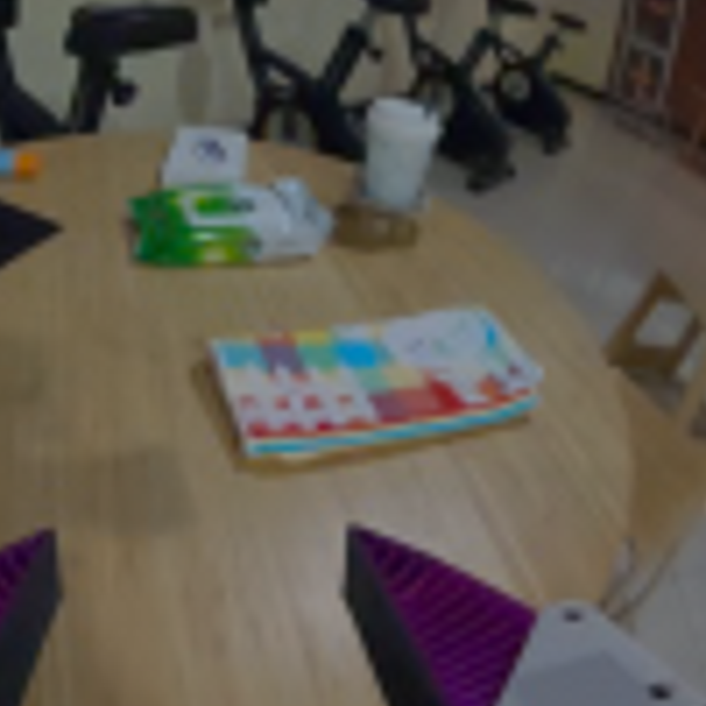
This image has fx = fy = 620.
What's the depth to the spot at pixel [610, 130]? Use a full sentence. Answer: From where the picture was taken, the spot at pixel [610, 130] is about 550.8 cm away.
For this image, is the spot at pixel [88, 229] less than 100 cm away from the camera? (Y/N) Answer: Y
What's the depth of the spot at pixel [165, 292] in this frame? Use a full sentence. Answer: The spot at pixel [165, 292] is at a depth of 56.8 cm.
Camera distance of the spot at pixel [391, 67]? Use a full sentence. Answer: Relative to the camera, the spot at pixel [391, 67] sits at a depth of 381.5 cm.
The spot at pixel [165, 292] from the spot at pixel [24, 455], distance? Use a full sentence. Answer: The segment joining the spot at pixel [165, 292] and the spot at pixel [24, 455] has a length of 23.4 cm.
